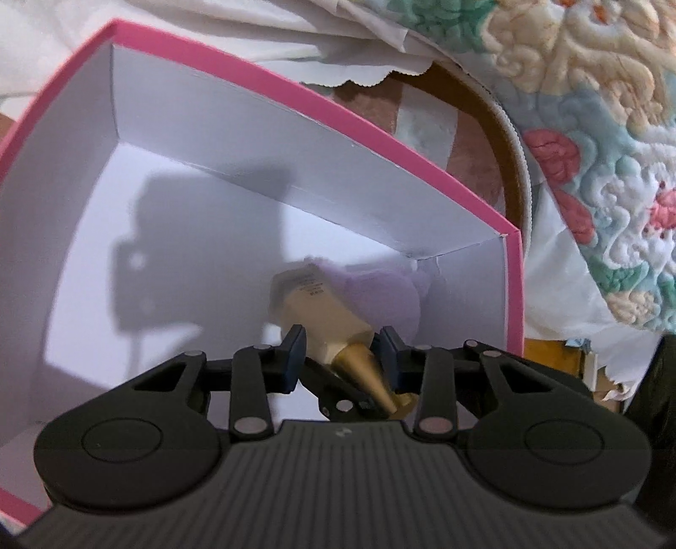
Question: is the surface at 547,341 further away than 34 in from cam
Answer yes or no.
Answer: No.

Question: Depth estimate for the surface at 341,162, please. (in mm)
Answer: 172 mm.

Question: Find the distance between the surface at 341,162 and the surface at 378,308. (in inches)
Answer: 4.0 in.

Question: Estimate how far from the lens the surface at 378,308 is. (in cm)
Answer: 21.7 cm.

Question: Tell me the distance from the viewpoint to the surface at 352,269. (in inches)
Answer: 9.9 in.

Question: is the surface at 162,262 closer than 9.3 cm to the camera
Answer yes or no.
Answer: No.

